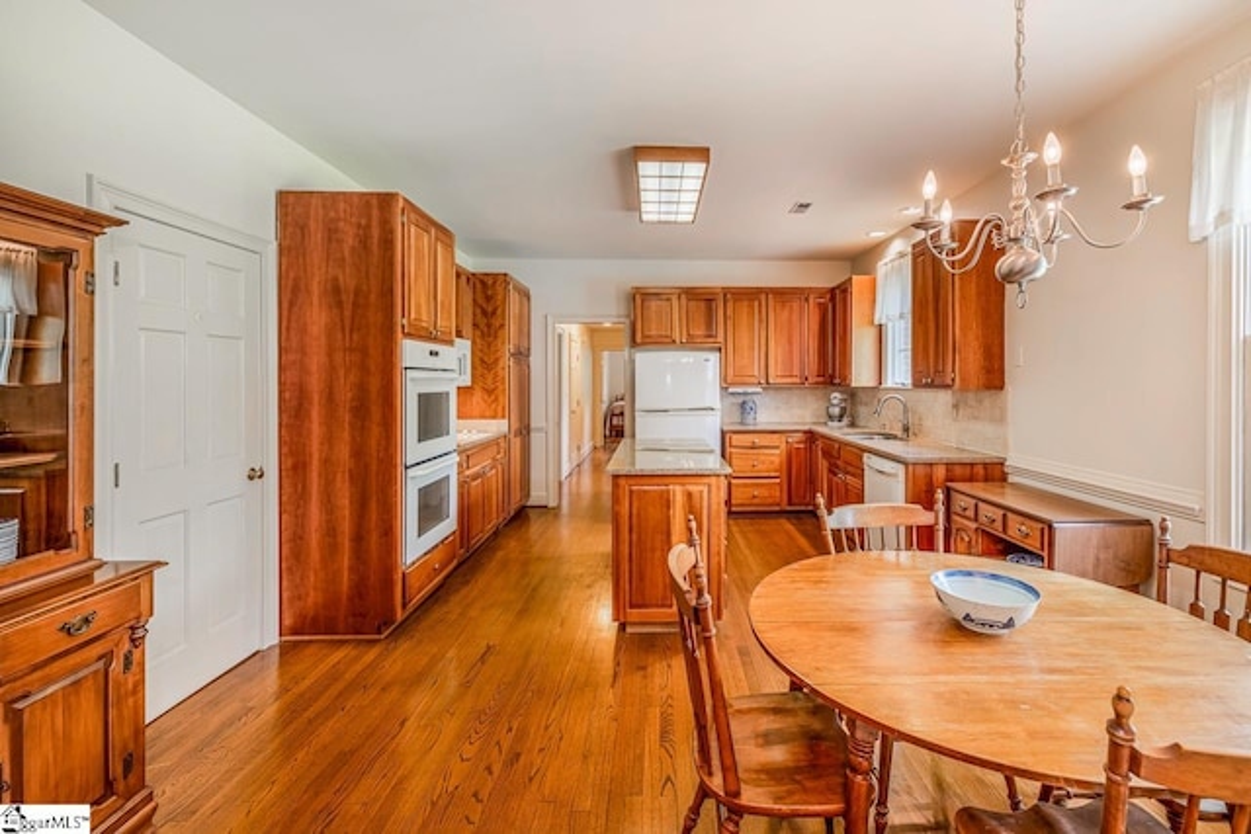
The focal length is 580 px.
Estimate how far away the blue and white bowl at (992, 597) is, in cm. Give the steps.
Opposite edges: (932, 588), (1041, 599)
Actual size ~ 28.4 cm
Apparent size = sqrt((1041 - 932)**2 + (599 - 588)**2) = 110 px
Depth = focal length * actual size / apparent size = 580 * 28.4 / 110 = 149.7 cm
